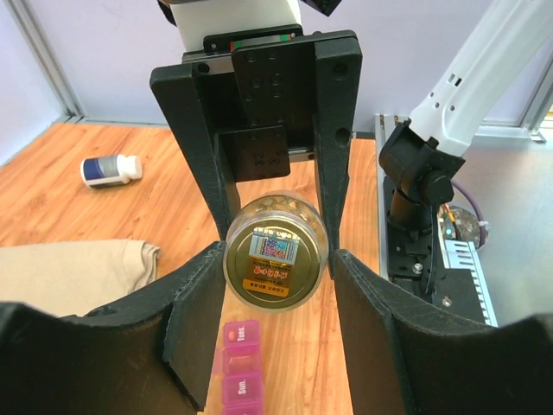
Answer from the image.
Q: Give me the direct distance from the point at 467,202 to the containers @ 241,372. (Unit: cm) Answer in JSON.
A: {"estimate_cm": 41}
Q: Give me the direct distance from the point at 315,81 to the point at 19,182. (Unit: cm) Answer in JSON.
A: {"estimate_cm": 67}
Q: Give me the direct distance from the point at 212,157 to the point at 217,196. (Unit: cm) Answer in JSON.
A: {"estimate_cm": 2}
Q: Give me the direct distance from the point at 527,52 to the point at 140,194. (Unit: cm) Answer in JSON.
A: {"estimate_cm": 55}
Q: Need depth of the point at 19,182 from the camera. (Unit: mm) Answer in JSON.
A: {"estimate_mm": 611}
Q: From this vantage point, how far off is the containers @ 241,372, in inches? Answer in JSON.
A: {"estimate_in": 14}
